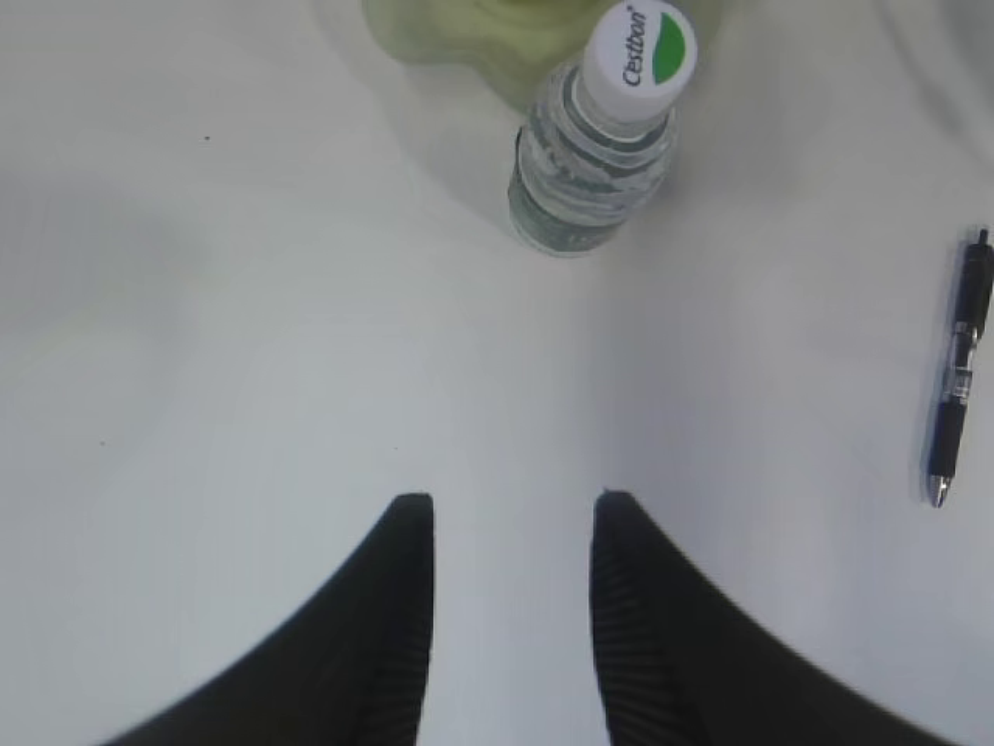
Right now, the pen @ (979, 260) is thirty-eight centimetres from the gripper tips.
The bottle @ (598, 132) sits eighteen centimetres from the gripper's fingertips.
